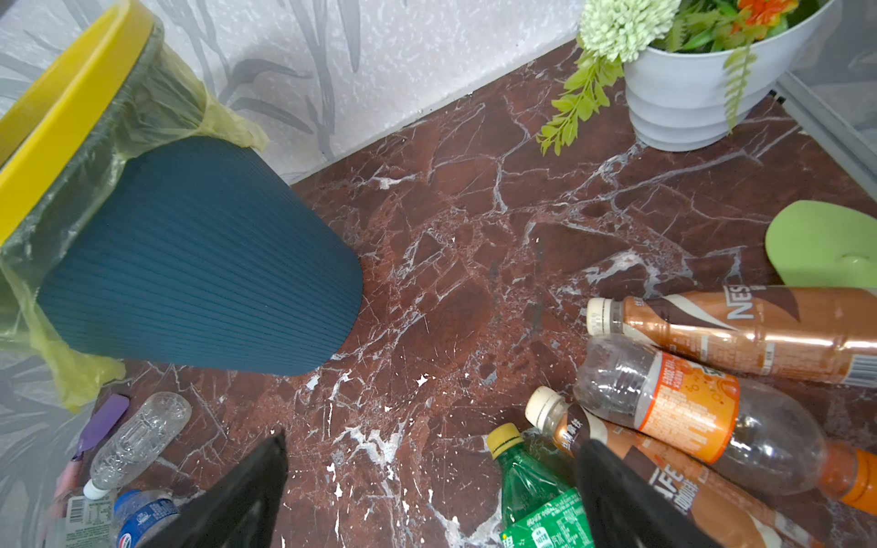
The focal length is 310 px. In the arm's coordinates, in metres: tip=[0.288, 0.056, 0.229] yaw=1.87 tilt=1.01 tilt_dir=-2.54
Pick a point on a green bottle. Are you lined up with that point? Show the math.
Green bottle: pixel (532, 489)
Spot straight below the gripper: (535, 449)
Error right in the image ≈ -0.002 m
Error up in the image ≈ -0.027 m
Image right, in the arm's axes = (cos(yaw), sin(yaw)) = (cos(1.87), sin(1.87)) = (-0.295, 0.956)
Image up, in the arm's axes = (-sin(yaw), cos(yaw)) = (-0.956, -0.295)
Move = error right * image right + error up * image up = -0.002 * (-0.295, 0.956) + (-0.027) * (-0.956, -0.295) = (0.026, 0.006) m
New position = tip + move = (0.288, 0.056) + (0.026, 0.006) = (0.314, 0.062) m
Length of the move = sqrt(0.026^2 + 0.006^2) = 0.027 m
Lined up (within 0.02 m)? 0.027 >= 0.02, so no
